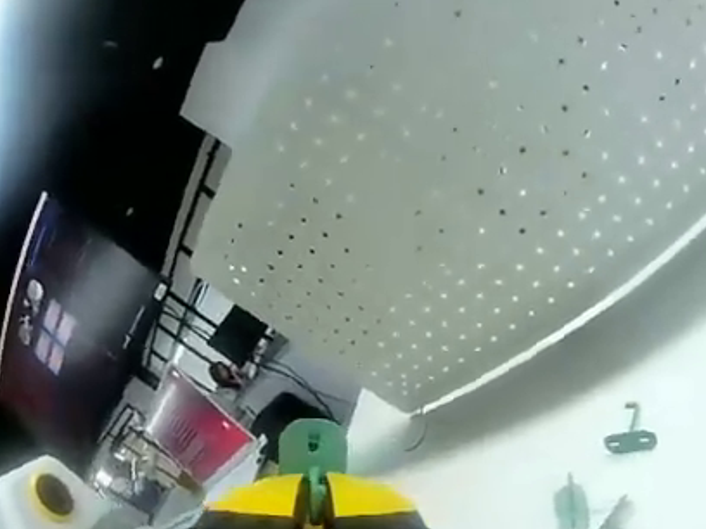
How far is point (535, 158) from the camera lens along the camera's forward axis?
10.10 inches

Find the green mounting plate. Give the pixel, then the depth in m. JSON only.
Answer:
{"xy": [308, 446], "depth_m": 0.123}

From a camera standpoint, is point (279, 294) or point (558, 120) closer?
point (558, 120)

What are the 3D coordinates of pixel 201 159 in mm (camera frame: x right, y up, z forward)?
(-1601, 1174, 3617)

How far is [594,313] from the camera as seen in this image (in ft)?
1.028

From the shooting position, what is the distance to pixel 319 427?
0.125 metres

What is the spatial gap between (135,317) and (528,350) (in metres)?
0.620

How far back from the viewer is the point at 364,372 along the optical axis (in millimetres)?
457

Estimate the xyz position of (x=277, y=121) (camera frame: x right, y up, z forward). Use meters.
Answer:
(-0.062, 0.125, 0.295)

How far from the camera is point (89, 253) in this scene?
547 mm

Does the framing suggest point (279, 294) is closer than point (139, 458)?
Yes

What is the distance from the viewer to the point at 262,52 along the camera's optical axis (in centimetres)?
247.7

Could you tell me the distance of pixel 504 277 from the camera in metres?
0.325

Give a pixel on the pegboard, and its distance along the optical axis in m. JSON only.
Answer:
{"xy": [547, 139], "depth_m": 0.245}

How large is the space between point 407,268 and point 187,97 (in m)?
3.136

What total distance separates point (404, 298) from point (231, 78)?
2900 millimetres

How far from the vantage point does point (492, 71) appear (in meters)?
0.230

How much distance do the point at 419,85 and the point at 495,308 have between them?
221mm

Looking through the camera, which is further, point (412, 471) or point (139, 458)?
point (139, 458)
